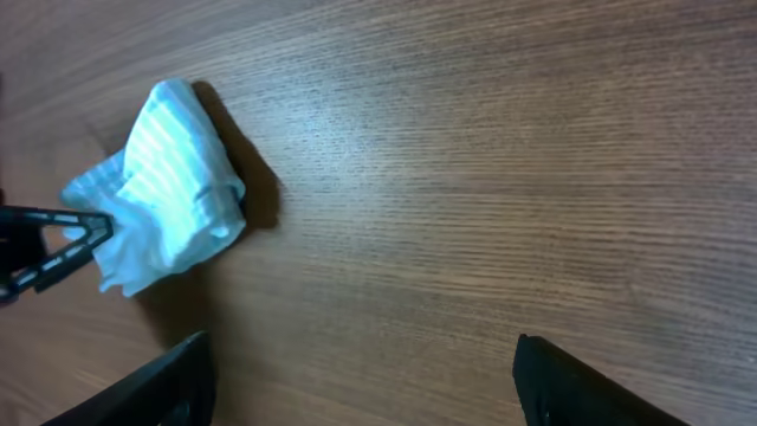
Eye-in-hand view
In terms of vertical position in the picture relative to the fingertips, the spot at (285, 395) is further down.
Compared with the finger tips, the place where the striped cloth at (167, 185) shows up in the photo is higher.
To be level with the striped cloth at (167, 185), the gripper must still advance 0.155 meters.
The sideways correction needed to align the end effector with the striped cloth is 0.133 meters to the left.
